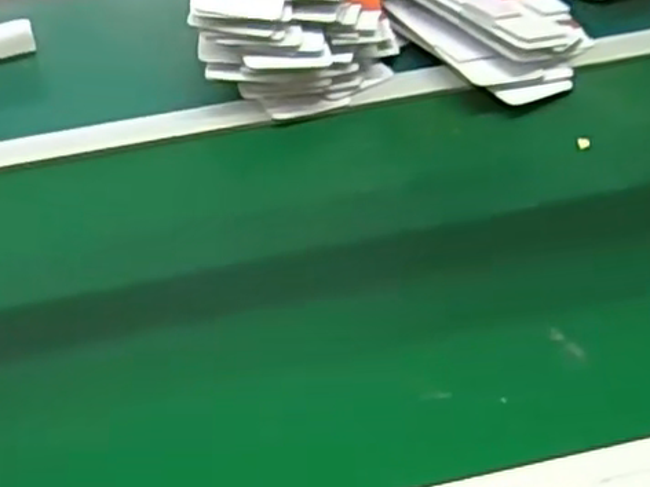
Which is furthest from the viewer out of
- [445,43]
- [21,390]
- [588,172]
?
[445,43]

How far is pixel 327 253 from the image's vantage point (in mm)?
706

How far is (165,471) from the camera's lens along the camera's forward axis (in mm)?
660

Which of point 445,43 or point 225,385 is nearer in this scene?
point 225,385

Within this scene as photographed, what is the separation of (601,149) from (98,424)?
0.486 metres

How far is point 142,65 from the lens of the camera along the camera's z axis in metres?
1.145

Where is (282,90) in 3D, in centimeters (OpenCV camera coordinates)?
(-4.0, -14.4, 82.7)

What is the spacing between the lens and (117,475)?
65.3 cm

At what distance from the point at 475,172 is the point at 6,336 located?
0.405 meters

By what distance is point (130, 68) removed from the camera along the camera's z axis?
1136mm

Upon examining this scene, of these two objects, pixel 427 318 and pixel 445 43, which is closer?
pixel 427 318

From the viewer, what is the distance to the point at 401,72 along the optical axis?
0.893 metres

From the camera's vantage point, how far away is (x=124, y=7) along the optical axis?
1418mm

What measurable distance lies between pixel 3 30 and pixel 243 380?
484 mm

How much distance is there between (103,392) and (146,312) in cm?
6.8

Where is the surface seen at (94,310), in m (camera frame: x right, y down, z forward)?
(-0.176, 0.051, 0.665)

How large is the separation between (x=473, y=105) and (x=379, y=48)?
0.400 ft

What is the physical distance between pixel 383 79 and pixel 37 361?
1.421 ft

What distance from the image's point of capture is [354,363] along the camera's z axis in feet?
2.200

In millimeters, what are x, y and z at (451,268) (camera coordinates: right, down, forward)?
(93, 19, 679)

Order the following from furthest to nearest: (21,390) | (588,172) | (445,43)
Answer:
(445,43) → (588,172) → (21,390)

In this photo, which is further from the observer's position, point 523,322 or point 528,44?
point 528,44

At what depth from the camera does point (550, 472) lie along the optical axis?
555mm
